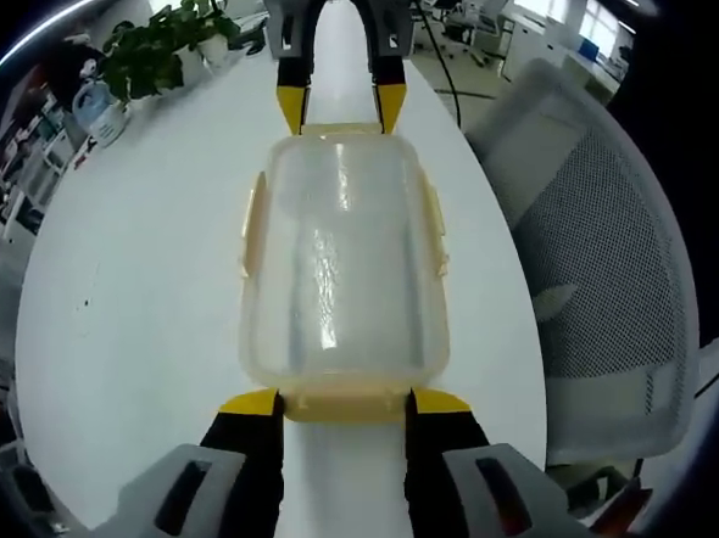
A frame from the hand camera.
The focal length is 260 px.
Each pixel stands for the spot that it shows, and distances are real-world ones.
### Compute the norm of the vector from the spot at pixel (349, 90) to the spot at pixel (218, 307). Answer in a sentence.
That's roughly 38.7 cm.

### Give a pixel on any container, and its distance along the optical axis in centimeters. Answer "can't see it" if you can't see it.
(344, 268), 15.5 cm

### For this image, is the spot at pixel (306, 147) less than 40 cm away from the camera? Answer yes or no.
Yes

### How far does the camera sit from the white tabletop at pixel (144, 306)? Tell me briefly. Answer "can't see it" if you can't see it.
22.3 cm or so.

